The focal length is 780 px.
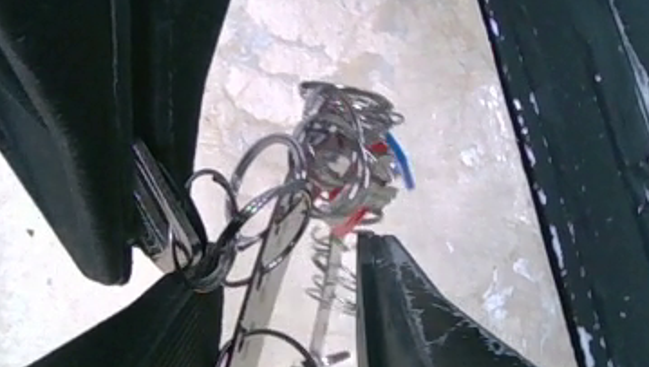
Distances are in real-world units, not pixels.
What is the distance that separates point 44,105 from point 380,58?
0.305 metres

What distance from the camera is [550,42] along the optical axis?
38.0cm

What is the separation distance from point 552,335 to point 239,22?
0.212 metres

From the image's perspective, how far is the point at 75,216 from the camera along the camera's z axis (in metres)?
0.117

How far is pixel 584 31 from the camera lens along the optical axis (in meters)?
0.380

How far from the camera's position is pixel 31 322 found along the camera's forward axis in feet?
1.163

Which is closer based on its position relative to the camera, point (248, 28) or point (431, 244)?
point (431, 244)

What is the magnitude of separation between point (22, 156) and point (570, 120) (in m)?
0.299

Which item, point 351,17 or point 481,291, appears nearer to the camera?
point 481,291

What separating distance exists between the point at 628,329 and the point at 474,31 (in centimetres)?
15.9

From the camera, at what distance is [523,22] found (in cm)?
38.5

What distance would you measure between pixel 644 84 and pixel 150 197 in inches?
12.35

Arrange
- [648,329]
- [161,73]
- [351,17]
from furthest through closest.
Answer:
[351,17]
[648,329]
[161,73]

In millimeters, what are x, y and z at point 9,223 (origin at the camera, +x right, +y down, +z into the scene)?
(-147, 18, 368)

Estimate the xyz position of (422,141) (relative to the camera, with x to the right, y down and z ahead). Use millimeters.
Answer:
(47, -20, 372)

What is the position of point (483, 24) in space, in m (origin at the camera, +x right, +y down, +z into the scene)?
(0.081, -0.081, 0.389)

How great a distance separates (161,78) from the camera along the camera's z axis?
3.97 inches

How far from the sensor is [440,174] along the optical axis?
0.367 m

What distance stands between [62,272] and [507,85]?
0.747ft

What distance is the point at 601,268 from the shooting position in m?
0.349

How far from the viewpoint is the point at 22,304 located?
0.357 metres

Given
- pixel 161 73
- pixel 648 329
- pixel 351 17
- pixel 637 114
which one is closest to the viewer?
pixel 161 73

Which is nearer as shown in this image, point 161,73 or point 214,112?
point 161,73
